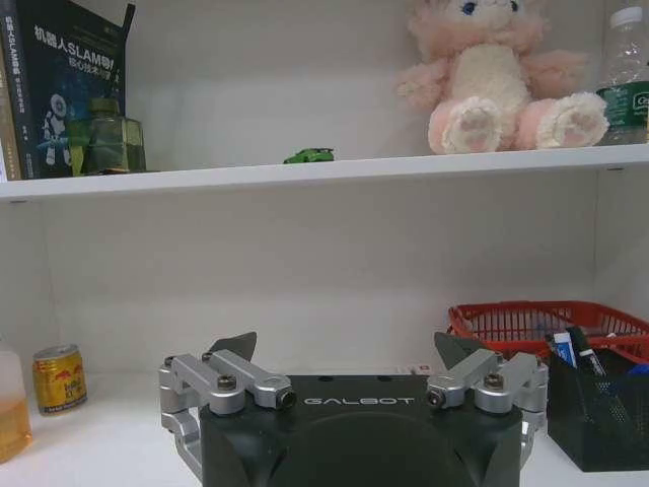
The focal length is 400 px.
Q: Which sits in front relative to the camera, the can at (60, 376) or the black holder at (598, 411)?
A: The black holder, it seems.
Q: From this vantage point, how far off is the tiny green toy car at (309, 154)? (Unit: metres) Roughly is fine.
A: 0.49m from the camera.
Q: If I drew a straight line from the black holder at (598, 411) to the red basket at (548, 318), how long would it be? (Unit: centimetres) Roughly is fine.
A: I get 26cm.
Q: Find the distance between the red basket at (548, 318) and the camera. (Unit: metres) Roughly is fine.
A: Looks like 0.66m.
